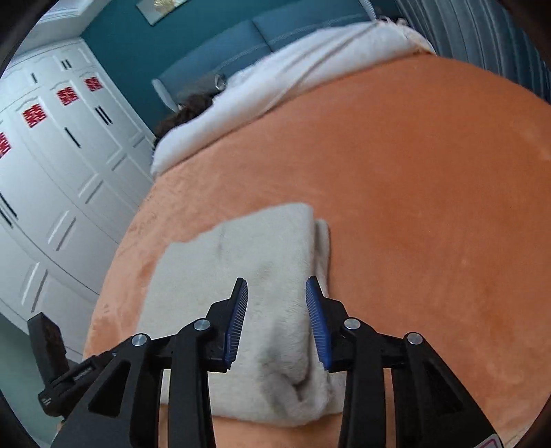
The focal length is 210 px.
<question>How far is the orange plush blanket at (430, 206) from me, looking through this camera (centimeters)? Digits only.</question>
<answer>21.7</answer>
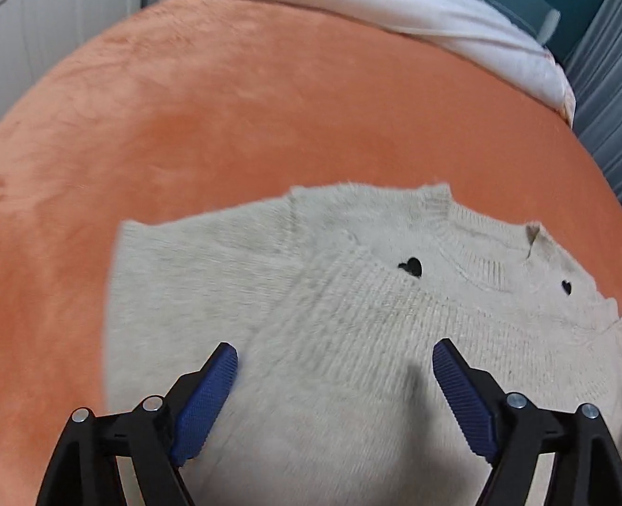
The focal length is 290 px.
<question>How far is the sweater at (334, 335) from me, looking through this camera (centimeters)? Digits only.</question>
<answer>15.3</answer>
